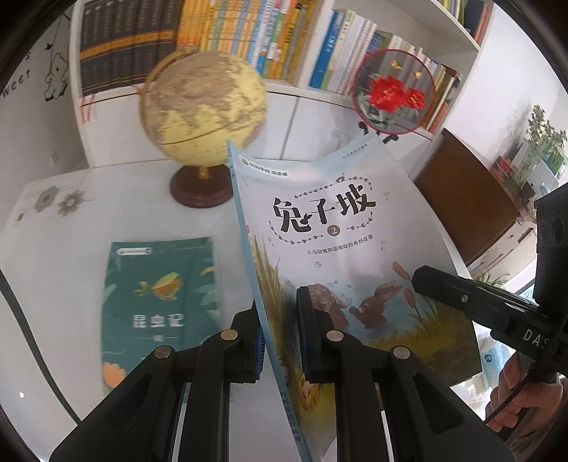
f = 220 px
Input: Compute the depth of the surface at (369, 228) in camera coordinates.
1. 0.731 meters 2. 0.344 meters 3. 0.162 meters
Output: 3.
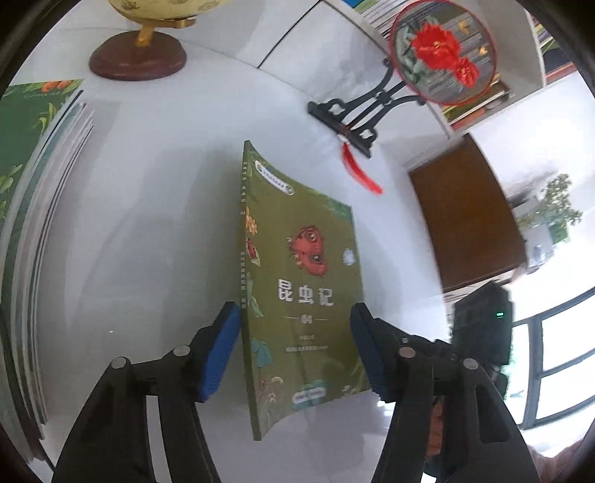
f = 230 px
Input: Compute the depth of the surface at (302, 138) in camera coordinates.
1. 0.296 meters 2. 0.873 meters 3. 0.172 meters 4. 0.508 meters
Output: 1.
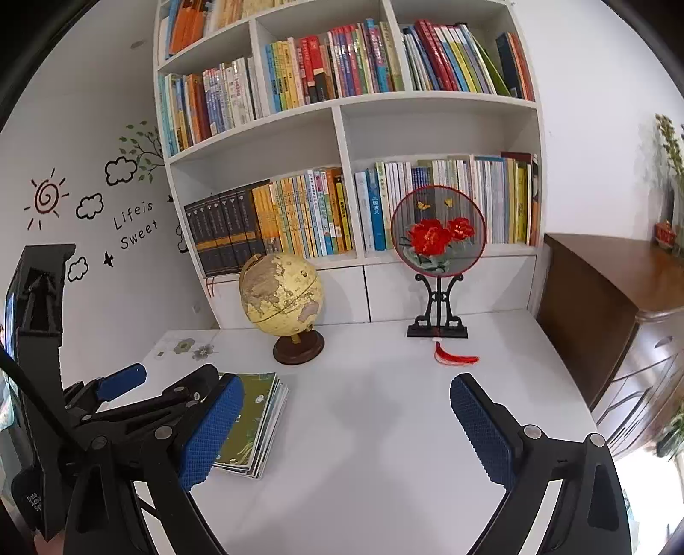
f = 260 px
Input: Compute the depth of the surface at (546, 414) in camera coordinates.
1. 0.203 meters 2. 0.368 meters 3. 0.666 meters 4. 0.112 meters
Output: 2.
